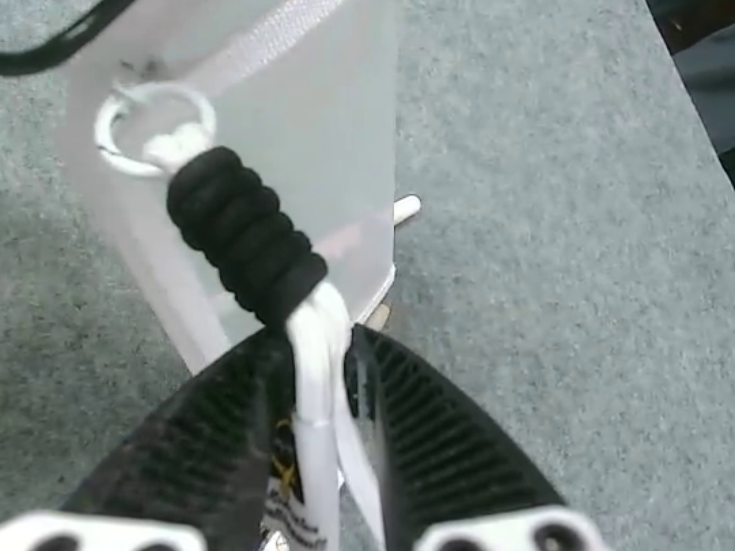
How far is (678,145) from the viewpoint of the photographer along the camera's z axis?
18.77 inches

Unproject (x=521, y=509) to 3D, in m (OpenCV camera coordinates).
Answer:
(0.021, 0.032, 0.085)

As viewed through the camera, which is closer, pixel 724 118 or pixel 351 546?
pixel 351 546

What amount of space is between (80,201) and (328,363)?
0.765ft

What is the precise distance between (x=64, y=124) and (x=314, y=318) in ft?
0.82

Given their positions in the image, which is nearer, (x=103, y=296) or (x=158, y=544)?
(x=158, y=544)

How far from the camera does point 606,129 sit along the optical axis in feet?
1.49

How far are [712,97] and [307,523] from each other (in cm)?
98.1

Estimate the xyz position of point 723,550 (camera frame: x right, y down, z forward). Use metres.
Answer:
(0.234, 0.181, 0.412)

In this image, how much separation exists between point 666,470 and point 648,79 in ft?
0.95

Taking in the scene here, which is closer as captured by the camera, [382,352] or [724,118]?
[382,352]

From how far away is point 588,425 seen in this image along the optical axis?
0.39 meters

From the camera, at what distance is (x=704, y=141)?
488 millimetres

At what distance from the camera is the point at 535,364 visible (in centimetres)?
38.7

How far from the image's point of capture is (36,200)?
0.30 meters

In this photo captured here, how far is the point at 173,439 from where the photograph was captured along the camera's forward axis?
0.10 metres

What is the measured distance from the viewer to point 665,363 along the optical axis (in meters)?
0.43
